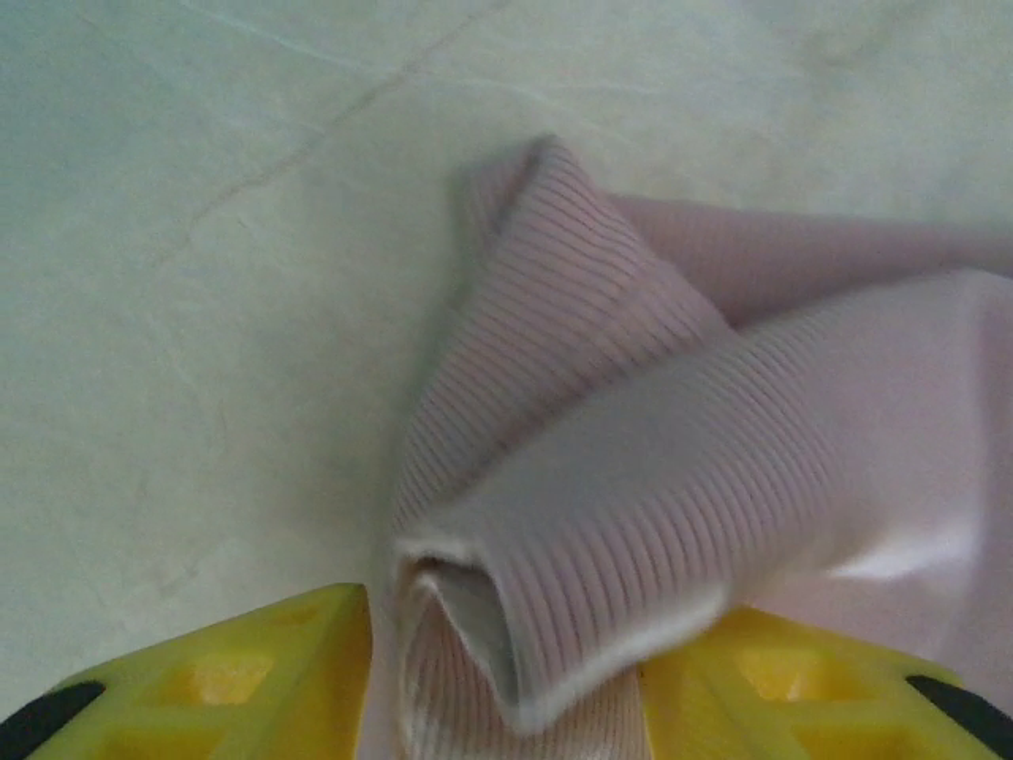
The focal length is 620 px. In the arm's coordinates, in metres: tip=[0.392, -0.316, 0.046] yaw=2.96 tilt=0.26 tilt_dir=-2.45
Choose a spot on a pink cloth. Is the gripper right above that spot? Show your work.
Pink cloth: pixel (690, 412)
Spot straight below the gripper: (502, 617)
Offset right in the image ~ 0.024 m
Offset up in the image ~ 0.033 m
Image right, in the arm's axes = (cos(yaw), sin(yaw)) = (cos(2.96), sin(2.96)) = (-0.984, 0.181)
Image up, in the arm's axes = (-sin(yaw), cos(yaw)) = (-0.181, -0.984)
Move = offset right * image right + offset up * image up = 0.024 * (-0.984, 0.181) + 0.033 * (-0.181, -0.984) = (-0.030, -0.028) m
Goal = tip + move = (0.392, -0.316) + (-0.030, -0.028) = (0.362, -0.344) m
Length of the move = sqrt((-0.030)**2 + (-0.028)**2) = 0.041 m
Lined up (within 0.02 m)? 0.041 >= 0.02, so no
